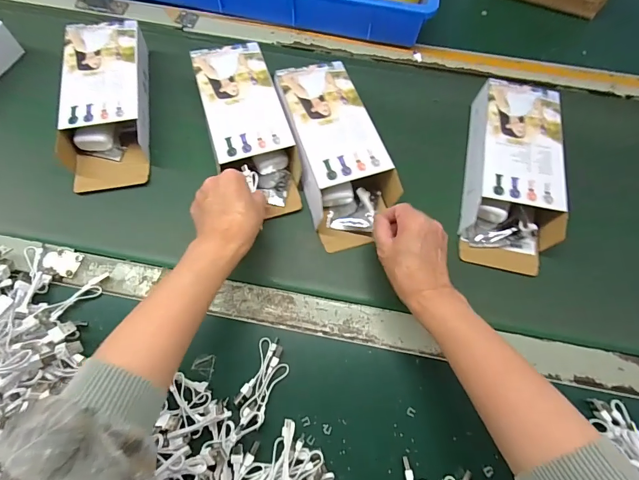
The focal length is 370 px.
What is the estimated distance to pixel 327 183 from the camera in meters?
0.44

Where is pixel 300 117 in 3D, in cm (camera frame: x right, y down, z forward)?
(-2.5, -15.8, 47.2)

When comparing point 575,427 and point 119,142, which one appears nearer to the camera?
point 575,427

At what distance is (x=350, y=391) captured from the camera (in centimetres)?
39.1

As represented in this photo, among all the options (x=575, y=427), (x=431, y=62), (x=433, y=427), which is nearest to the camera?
(x=575, y=427)

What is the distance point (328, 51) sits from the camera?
595mm

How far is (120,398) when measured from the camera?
246 millimetres

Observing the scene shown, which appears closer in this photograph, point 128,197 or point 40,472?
point 40,472

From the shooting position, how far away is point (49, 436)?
218 mm

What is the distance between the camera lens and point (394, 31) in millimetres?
565

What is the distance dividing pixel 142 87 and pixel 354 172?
328 mm

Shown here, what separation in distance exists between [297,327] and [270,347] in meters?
0.04

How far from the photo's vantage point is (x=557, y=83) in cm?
57.4

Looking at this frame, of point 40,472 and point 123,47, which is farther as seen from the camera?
point 123,47

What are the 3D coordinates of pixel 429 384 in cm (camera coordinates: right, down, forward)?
(11.8, 15.5, 39.8)

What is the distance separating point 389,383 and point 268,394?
0.13 meters

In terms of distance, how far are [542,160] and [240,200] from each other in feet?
1.22

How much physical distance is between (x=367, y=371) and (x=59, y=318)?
33.6 centimetres

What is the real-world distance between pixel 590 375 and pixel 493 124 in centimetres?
31.3

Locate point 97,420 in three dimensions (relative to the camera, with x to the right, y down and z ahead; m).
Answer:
(-0.141, 0.114, 0.232)

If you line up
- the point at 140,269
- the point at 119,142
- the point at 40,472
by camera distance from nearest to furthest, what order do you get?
the point at 40,472 < the point at 140,269 < the point at 119,142

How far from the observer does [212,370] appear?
0.39 m

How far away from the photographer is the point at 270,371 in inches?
15.13
